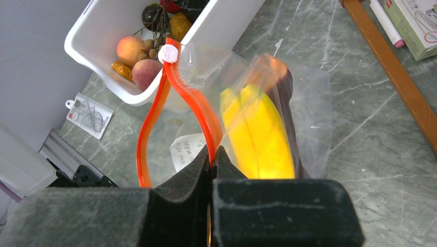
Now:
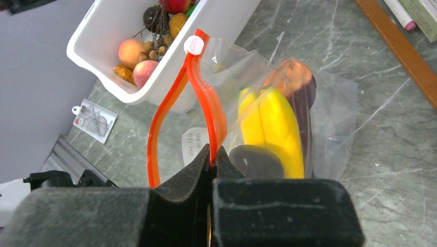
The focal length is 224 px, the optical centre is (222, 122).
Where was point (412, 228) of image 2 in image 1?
[391, 227]
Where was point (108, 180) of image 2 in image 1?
[104, 176]
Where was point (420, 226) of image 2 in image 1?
[398, 226]
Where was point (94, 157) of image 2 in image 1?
[89, 153]
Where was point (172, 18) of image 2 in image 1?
[172, 17]
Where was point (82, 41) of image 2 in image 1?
[79, 37]
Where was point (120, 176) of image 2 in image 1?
[117, 173]
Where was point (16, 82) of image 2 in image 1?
[8, 74]
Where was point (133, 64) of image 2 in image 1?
[132, 62]
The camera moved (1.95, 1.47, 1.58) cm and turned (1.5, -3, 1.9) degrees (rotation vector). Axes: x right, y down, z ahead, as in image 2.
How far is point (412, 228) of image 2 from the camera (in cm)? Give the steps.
Same point in image 1: (391, 227)
Lens distortion: small
Corrected for the turn = (391, 227) rotated by (-1.5, 3, -1.9) degrees = (416, 233)
Shift in y = 233 - 228 = 5 px, too small to triangulate
Depth by eye ≈ 26.4 cm
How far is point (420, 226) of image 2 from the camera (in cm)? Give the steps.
Same point in image 1: (398, 226)
Lens distortion: small
Corrected for the turn = (398, 226) rotated by (-1.5, 3, -1.9) degrees = (424, 232)
Shift in y = 232 - 226 = 6 px, too small to triangulate
Depth by eye ≈ 26.2 cm
